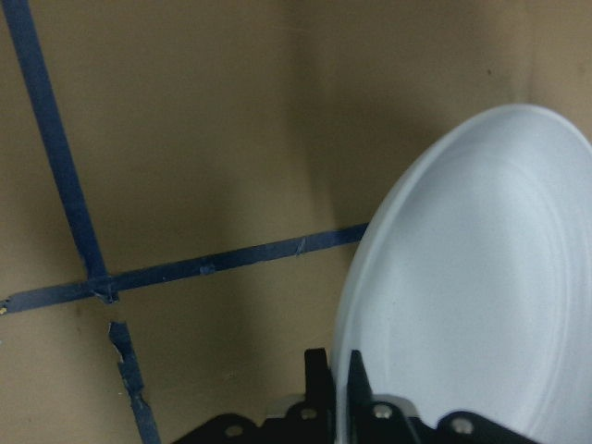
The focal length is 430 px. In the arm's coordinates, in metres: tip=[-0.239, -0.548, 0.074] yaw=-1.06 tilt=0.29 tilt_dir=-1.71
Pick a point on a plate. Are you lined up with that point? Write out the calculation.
Plate: at (465, 307)
Where the gripper would land: (285, 284)
Error right in the image: about 0.080 m
Error up in the image: about 0.000 m
Image right, in the arm's axes = (cos(yaw), sin(yaw)) = (cos(-1.06), sin(-1.06)) = (0.489, -0.872)
Image up, in the arm's axes = (-sin(yaw), cos(yaw)) = (0.872, 0.489)
Move = error right * image right + error up * image up = 0.080 * (0.489, -0.872) + 0.000 * (0.872, 0.489) = (0.039, -0.070) m
New position = tip + move = (-0.239, -0.548) + (0.039, -0.070) = (-0.200, -0.618) m
Length of the move = sqrt(0.039^2 + (-0.070)^2) = 0.080 m
Lined up (within 0.02 m)? 0.080 >= 0.02, so no
